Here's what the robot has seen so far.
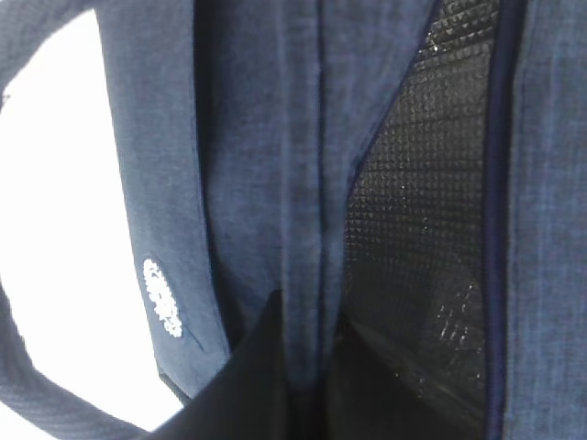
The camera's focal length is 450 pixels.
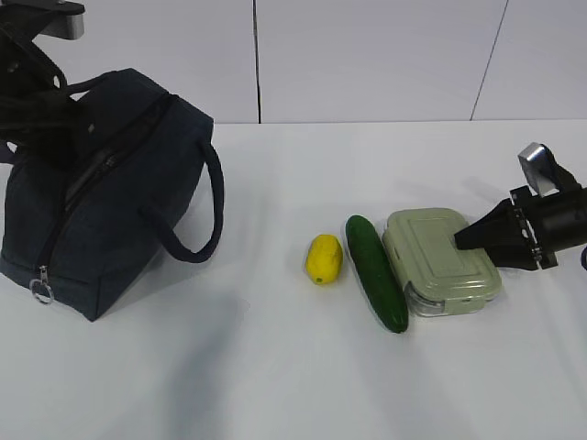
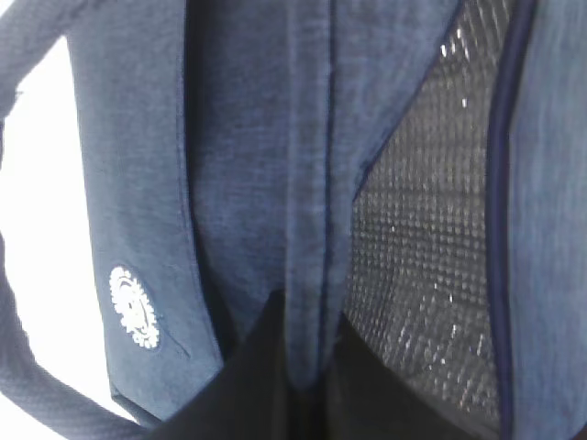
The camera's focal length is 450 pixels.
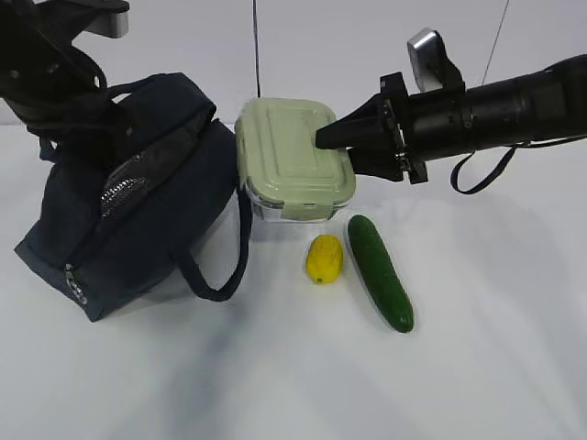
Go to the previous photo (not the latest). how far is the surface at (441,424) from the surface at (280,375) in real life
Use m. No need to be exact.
0.03

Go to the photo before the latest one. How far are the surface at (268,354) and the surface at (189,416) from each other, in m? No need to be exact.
0.02

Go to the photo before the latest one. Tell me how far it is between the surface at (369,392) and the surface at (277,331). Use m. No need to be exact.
0.03

